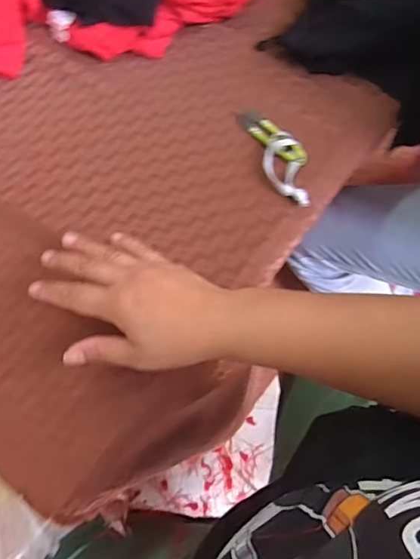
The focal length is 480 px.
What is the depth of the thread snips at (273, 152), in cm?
48.9
